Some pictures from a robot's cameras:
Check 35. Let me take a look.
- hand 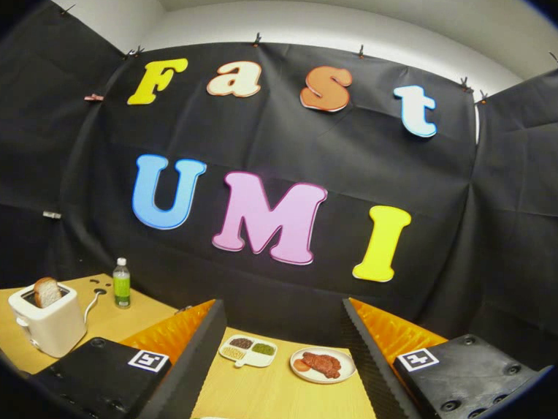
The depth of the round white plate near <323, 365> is 20.8 in.
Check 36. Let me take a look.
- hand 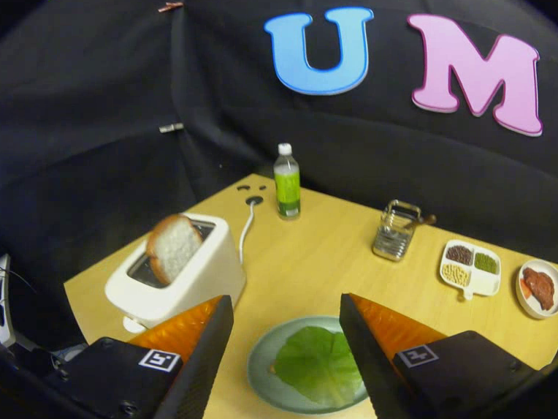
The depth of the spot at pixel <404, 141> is 20.5 in.
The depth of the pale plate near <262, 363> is 10.8 in.
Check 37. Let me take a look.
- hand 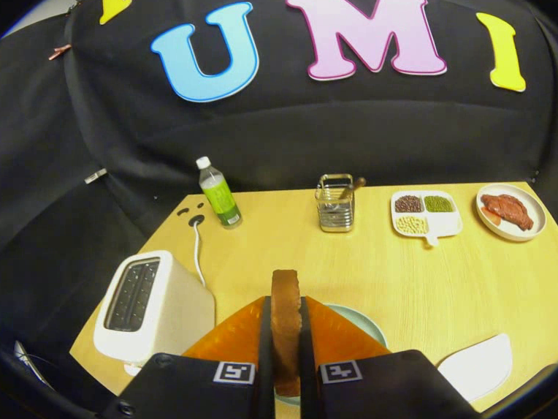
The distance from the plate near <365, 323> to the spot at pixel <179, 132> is 30.3 in.
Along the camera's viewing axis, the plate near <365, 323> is 11.9 in out.
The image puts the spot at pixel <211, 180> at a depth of 21.7 in.
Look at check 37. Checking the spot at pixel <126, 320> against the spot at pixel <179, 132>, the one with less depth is the spot at pixel <126, 320>.
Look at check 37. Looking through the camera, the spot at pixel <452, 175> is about 22.1 in away.
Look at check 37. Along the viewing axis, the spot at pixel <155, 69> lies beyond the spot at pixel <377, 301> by 7.8 in.
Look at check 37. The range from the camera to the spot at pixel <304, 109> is 22.0 in.
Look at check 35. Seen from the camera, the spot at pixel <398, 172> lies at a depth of 30.5 in.
